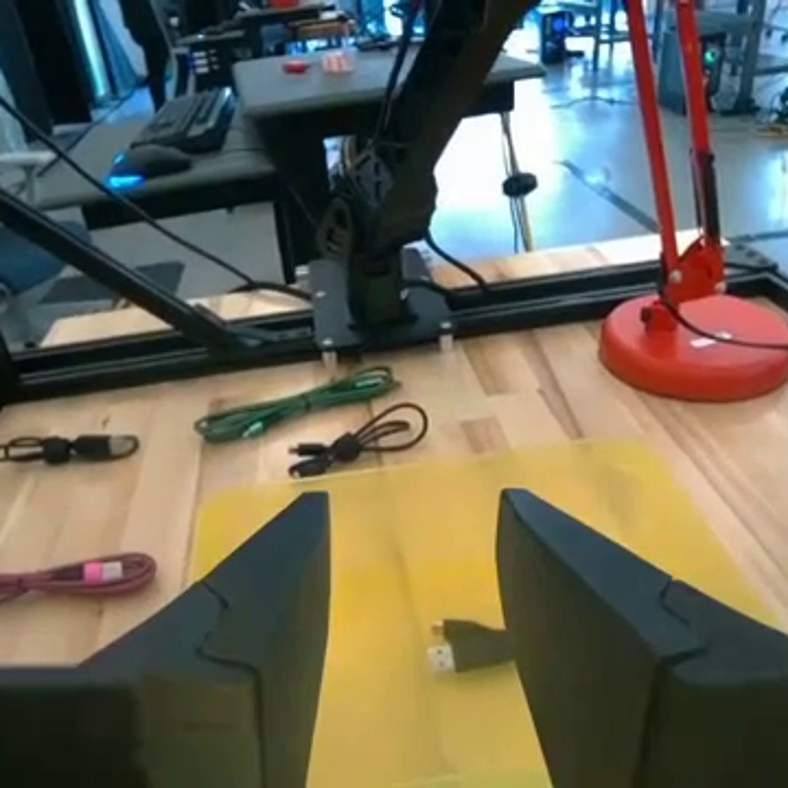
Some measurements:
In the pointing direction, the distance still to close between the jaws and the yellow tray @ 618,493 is 27.5 cm.
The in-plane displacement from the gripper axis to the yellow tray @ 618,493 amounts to 14.6 cm right and 14.3 cm down.
